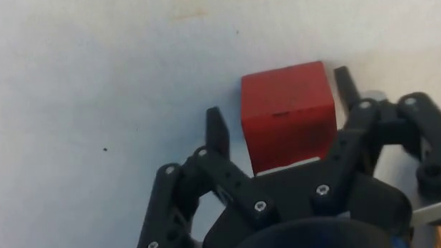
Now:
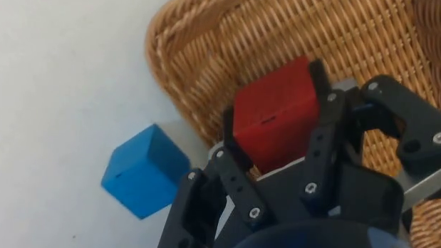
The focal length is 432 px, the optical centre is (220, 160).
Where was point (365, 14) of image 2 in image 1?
out of view
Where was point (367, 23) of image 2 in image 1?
out of view
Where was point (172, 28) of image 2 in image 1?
out of view
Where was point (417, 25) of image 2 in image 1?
out of view
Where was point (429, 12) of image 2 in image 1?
out of view
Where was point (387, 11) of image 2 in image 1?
out of view
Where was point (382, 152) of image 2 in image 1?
out of view
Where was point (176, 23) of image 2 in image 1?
out of view
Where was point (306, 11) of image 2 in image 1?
out of view
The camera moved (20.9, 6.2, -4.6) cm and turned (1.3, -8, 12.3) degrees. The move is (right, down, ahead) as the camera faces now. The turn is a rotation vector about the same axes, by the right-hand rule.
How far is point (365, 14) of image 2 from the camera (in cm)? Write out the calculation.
Match in image 1: out of view, so can't triangulate
Depth ≈ 29.7 cm
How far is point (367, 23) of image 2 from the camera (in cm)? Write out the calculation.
Match in image 1: out of view, so can't triangulate
Depth ≈ 30.0 cm
